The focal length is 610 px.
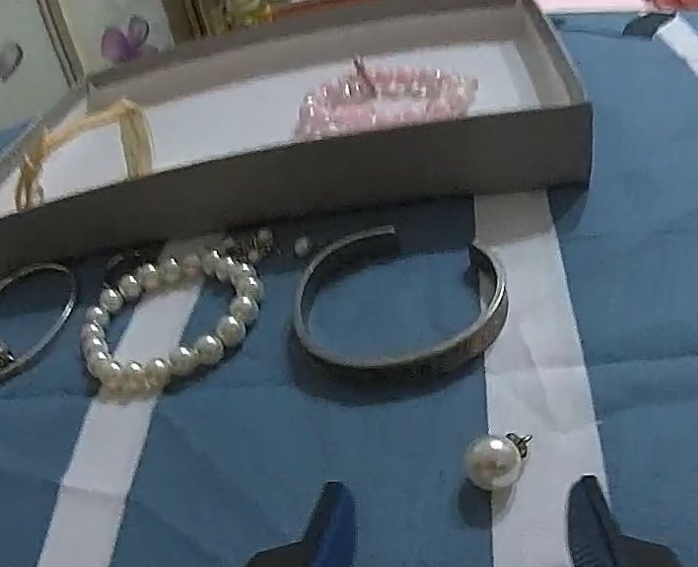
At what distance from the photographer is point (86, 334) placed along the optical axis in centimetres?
21.1

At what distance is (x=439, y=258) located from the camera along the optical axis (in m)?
0.204

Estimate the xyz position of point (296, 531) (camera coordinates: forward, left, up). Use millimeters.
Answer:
(139, 14, -59)

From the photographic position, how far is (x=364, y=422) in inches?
6.26

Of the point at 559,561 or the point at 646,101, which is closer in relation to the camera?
the point at 559,561

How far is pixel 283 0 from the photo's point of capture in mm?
1892

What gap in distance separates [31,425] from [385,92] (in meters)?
0.237

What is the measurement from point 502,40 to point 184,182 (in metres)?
0.229

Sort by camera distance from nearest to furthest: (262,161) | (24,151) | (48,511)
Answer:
(48,511)
(262,161)
(24,151)

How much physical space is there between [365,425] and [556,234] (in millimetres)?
96

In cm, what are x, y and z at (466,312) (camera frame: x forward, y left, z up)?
(18.1, -3.5, -0.9)

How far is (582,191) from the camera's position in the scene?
216 millimetres

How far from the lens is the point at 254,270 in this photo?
21.6cm

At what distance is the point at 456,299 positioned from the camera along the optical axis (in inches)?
7.34

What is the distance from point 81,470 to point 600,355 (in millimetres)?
159

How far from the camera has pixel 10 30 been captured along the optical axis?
49.56 inches

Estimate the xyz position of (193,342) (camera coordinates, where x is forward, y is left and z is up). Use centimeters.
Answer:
(20.2, 5.3, -1.9)

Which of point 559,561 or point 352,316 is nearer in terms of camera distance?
point 559,561

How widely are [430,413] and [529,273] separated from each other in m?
0.061

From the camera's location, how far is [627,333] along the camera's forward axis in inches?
6.25

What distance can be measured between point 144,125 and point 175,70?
0.155 m

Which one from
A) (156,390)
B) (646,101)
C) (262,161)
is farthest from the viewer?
(646,101)
